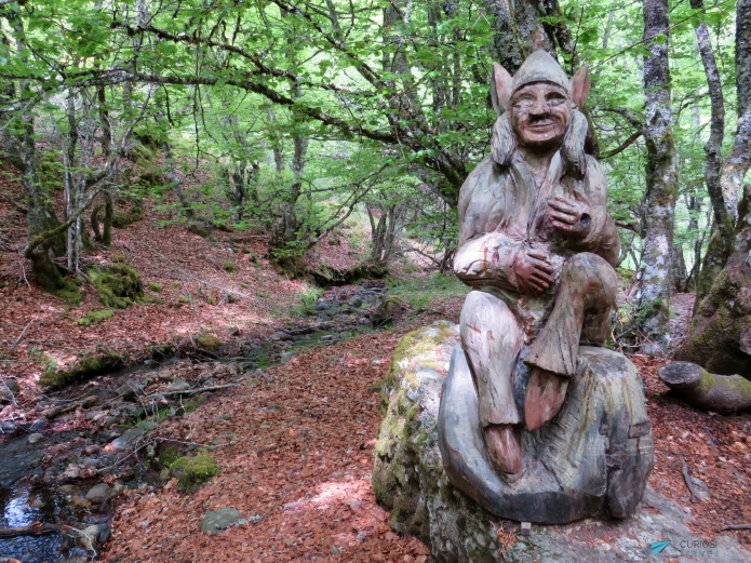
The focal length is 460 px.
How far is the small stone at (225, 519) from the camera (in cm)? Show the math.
Opposite edges: (200, 529), (242, 513)
Actual span ≈ 38.6 cm
Span in the image = √((242 − 200)² + (529 − 513)²) = 45 px
Depth = focal length × actual span ÷ span in the image = 460 × 38.6 ÷ 45 = 394.6 cm
